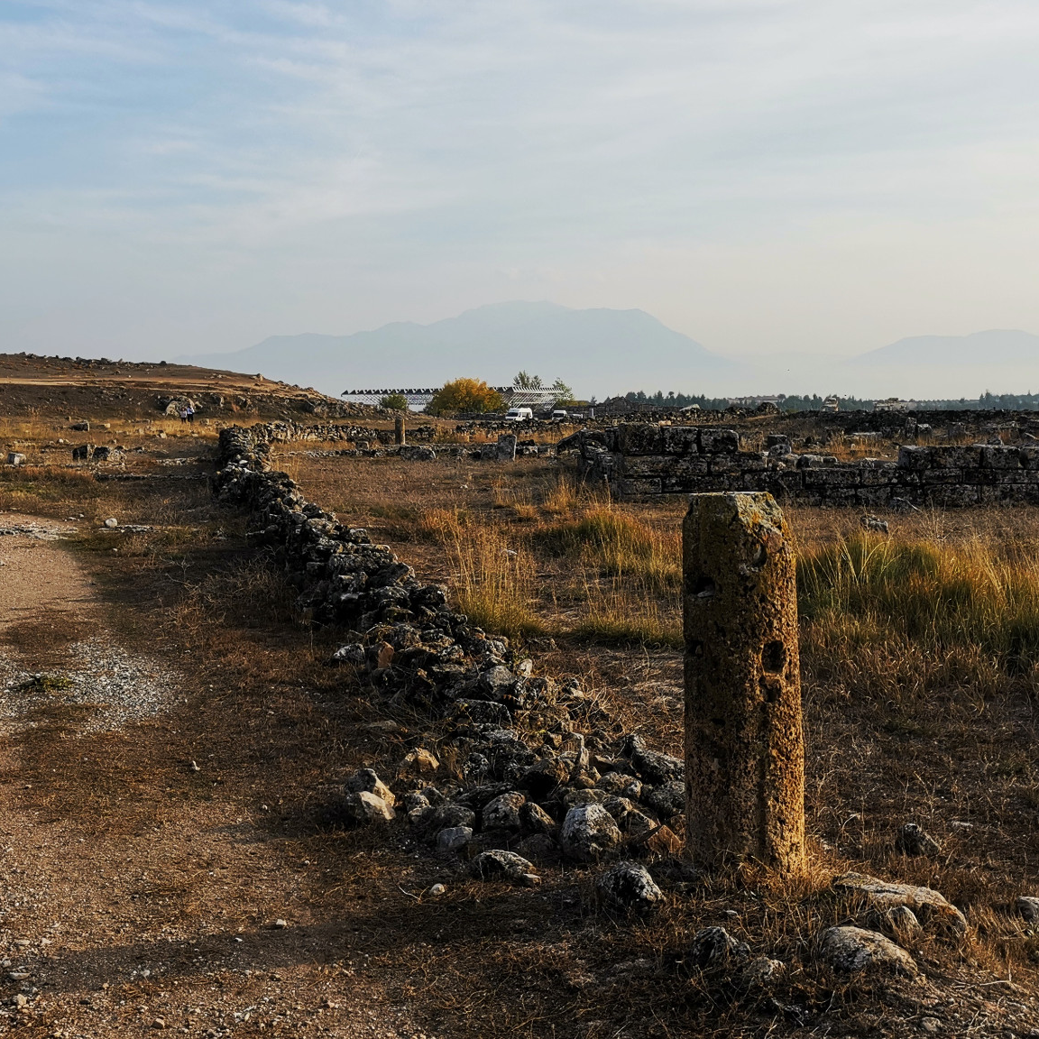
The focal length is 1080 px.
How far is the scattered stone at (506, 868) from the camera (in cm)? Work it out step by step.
Opposite edges: (472, 868), (541, 878)
Physical size ≈ 30.9 cm
Apparent size = √((541 − 472)² + (878 − 868)²) = 70 px
Distance = focal length × physical size / apparent size = 1080 × 30.9 / 70 = 476.7 cm
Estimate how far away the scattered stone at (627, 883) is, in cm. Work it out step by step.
Opposite edges: (598, 891), (662, 891)
Physical size ≈ 24.9 cm
Apparent size = 662 − 598 = 64 px
Distance = focal length × physical size / apparent size = 1080 × 24.9 / 64 = 420.2 cm
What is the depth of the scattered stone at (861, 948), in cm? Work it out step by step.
Opposite edges: (815, 951), (913, 960)
Physical size ≈ 31.8 cm
Apparent size = √((913 − 815)² + (960 − 951)²) = 98 px
Distance = focal length × physical size / apparent size = 1080 × 31.8 / 98 = 350.4 cm
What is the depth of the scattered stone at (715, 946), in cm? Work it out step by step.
Opposite edges: (688, 952), (750, 950)
Physical size ≈ 20.6 cm
Apparent size = √((750 − 688)² + (952 − 950)²) = 62 px
Distance = focal length × physical size / apparent size = 1080 × 20.6 / 62 = 358.8 cm
